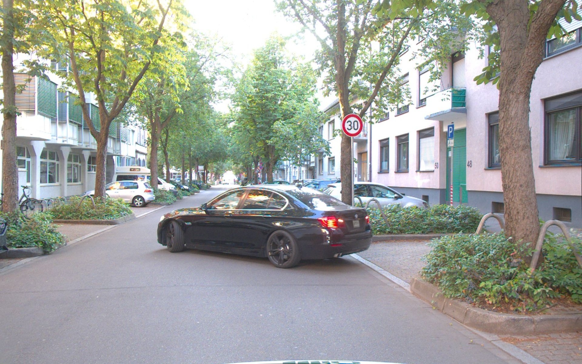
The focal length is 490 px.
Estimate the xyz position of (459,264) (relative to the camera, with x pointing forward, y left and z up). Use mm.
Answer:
(6327, -2122, -1055)

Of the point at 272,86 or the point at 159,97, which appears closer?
the point at 159,97

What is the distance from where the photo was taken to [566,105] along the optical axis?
13.7 meters

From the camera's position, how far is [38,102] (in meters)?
24.0

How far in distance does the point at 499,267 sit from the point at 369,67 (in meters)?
10.3

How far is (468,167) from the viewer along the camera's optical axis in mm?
19071

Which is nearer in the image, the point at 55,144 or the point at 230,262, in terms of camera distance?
the point at 230,262

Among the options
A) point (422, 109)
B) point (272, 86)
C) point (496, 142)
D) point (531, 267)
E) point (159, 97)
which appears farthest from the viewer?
point (272, 86)

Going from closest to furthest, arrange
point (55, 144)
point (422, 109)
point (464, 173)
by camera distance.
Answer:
1. point (464, 173)
2. point (422, 109)
3. point (55, 144)

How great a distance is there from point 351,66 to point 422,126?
1075 centimetres

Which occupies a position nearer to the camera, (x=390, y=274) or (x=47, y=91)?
(x=390, y=274)

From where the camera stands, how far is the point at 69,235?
46.2 feet

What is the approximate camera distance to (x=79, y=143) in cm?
3099

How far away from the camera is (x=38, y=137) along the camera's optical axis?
79.3 ft

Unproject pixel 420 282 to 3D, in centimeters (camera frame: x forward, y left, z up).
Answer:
(679, -172, -137)

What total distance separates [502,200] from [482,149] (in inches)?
84.0

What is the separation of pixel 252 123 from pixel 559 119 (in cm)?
3046

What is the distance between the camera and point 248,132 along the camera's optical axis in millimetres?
48565

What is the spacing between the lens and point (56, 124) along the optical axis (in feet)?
93.3

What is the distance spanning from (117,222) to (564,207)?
1457 centimetres

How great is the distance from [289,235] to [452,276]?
11.0 ft

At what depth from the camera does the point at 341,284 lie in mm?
7323

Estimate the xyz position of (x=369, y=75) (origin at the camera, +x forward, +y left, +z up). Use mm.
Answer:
(15363, -2306, 3109)
